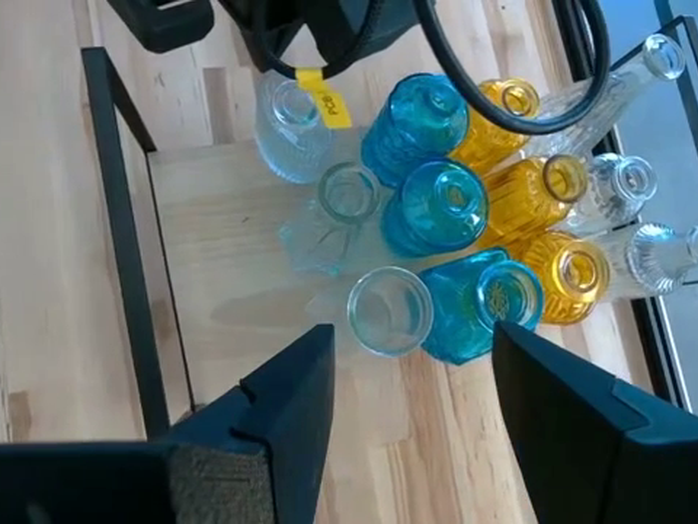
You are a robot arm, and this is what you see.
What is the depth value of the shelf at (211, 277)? Roughly 14.5 inches from the viewpoint.
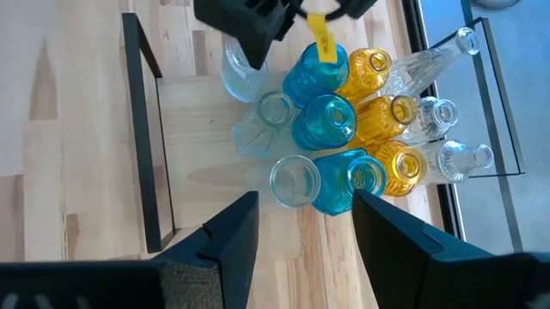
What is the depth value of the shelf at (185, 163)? Roughly 14.1 inches from the viewpoint.
